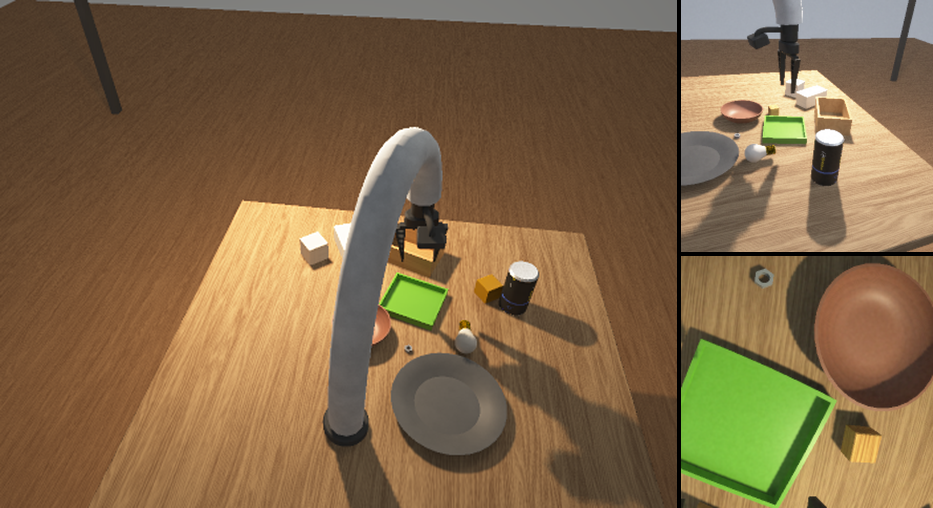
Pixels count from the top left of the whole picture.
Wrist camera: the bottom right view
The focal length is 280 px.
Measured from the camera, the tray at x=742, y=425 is 268 mm away.
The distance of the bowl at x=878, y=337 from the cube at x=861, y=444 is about 108 mm.
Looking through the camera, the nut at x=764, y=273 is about 250 mm away.
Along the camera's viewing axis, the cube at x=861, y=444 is 270 mm out.
